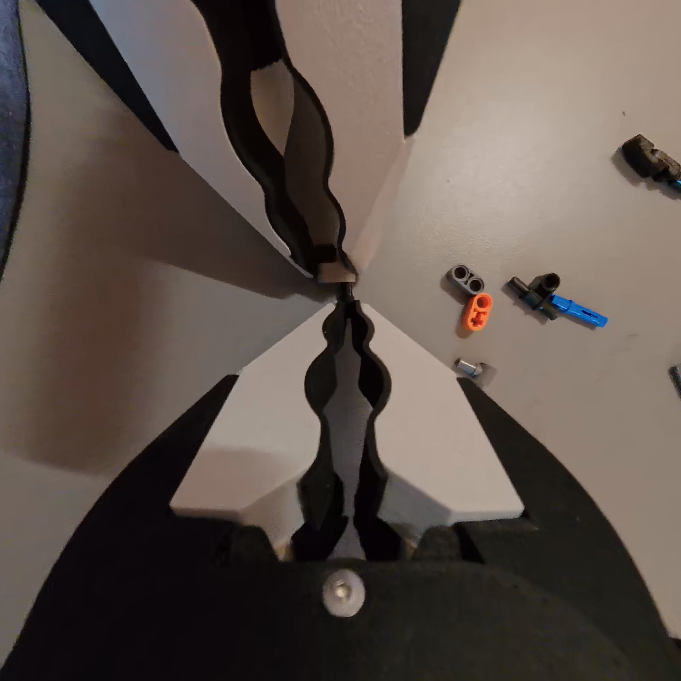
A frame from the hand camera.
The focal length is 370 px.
The Euclidean distance from the thin black pin at (344, 290) to the spot at pixel (429, 135) measures 7.5 centimetres.
The range from the camera to the thin black pin at (344, 290) is 15.5 centimetres.
Of the spot at pixel (429, 135) and the spot at pixel (340, 637), the shallower in depth is the spot at pixel (340, 637).
The picture puts the spot at pixel (440, 171) at a depth of 15.4 centimetres.
The distance from the camera to the spot at pixel (550, 35) comes out to 15.0 centimetres.
